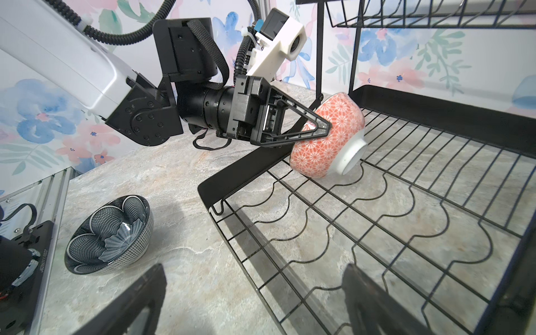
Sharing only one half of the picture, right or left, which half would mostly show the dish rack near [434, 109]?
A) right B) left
A

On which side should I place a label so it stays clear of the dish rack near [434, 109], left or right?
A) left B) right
A

